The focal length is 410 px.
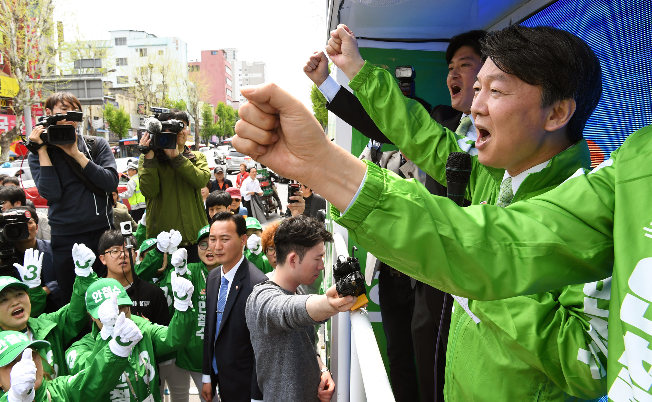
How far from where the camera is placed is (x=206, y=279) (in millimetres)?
3271

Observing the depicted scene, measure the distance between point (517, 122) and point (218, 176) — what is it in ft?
28.5

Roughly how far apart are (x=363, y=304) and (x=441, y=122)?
1216 millimetres

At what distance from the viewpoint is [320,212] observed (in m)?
5.46

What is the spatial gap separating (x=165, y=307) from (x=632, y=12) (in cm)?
351

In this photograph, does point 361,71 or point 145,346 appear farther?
point 145,346

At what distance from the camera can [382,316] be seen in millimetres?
2703

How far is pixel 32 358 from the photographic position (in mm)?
2354

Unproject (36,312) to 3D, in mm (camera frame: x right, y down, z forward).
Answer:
(-2354, 907, 3322)

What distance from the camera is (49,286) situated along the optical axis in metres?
3.62

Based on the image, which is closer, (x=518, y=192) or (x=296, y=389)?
(x=518, y=192)

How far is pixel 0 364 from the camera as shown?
2.13 metres

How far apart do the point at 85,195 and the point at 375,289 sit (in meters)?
2.58

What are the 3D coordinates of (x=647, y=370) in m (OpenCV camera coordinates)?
(0.52, 0.28, 0.67)

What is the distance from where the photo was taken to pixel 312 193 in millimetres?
6352

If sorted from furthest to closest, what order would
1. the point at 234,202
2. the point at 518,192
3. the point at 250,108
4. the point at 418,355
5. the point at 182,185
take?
the point at 234,202 → the point at 182,185 → the point at 418,355 → the point at 518,192 → the point at 250,108

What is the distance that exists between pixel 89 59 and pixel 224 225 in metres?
22.3

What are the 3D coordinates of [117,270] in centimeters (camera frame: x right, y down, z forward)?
(-166, 55, 326)

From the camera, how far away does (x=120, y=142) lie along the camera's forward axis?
106ft

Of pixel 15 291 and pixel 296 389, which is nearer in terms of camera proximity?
pixel 296 389

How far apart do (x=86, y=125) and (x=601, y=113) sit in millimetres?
41486

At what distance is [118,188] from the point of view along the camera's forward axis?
9234mm

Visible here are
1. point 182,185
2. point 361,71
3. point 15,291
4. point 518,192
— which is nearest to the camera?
point 518,192
